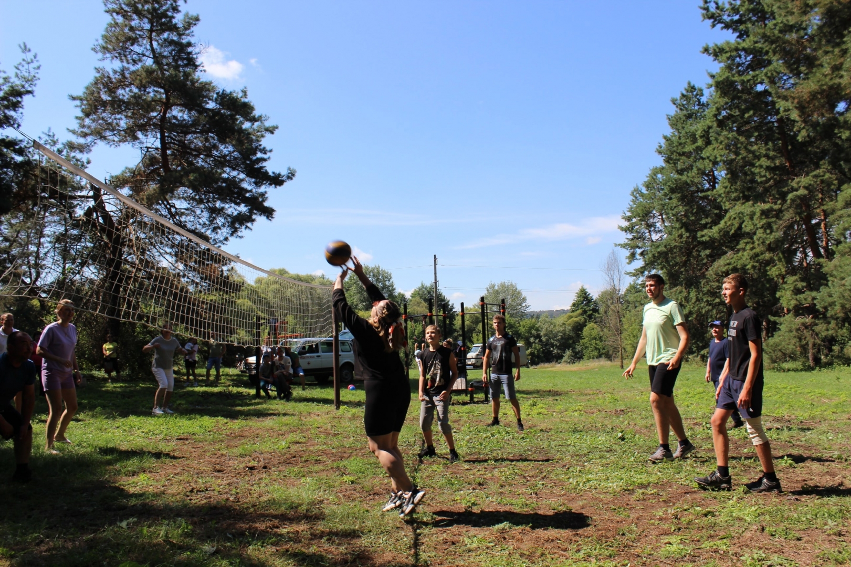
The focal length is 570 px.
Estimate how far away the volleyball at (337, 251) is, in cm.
488.3
